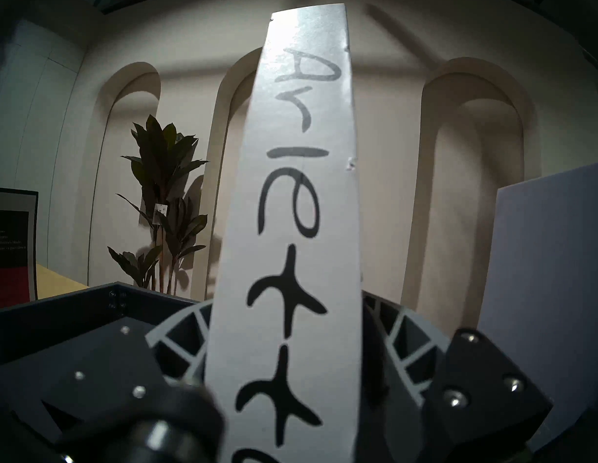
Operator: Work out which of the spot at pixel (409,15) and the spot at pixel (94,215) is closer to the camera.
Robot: Going with the spot at pixel (409,15).
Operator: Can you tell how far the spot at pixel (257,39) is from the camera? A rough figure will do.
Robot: Looks like 1.4 m.
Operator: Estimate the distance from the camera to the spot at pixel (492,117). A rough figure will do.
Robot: The depth is 1.4 m.
